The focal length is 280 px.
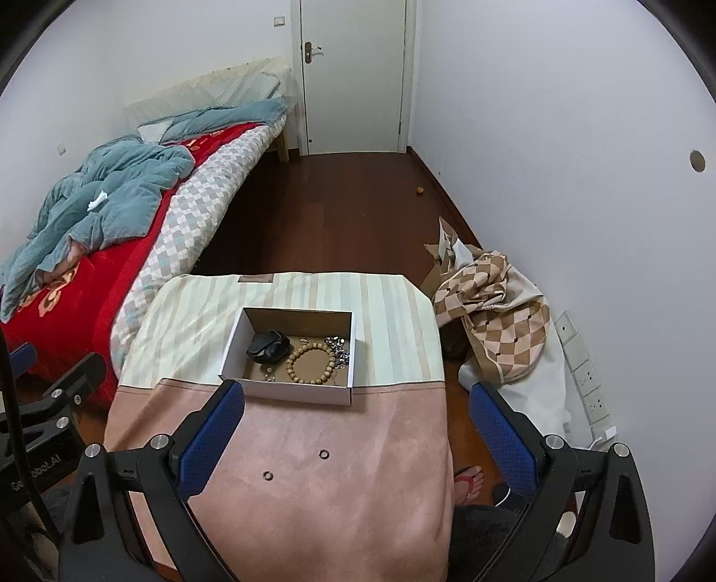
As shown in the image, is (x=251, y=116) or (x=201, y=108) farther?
(x=201, y=108)

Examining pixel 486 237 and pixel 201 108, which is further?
pixel 201 108

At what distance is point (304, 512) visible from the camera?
28.2 centimetres

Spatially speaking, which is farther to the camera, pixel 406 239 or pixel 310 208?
pixel 310 208

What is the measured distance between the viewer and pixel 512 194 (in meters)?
0.90

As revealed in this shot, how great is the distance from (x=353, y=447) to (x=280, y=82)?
7.357 ft

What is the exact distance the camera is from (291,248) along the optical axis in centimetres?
131.6

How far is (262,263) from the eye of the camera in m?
1.24

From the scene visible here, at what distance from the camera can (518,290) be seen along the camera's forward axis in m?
0.76

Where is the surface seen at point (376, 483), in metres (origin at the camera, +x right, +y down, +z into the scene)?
(0.027, 0.238, 0.311)

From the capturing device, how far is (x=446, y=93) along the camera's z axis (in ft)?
4.00

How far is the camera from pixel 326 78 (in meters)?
1.62

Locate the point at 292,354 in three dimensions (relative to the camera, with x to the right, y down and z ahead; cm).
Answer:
(-10.2, 8.1, 43.0)

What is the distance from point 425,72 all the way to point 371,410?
2.15 metres

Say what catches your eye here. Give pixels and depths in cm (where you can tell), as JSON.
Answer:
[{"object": "wooden bead bracelet", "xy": [312, 364]}, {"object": "cardboard box", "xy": [287, 394], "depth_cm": 36.1}]

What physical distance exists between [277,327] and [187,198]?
64.0cm

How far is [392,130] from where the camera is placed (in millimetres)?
2041

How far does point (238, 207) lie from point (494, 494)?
193.4cm
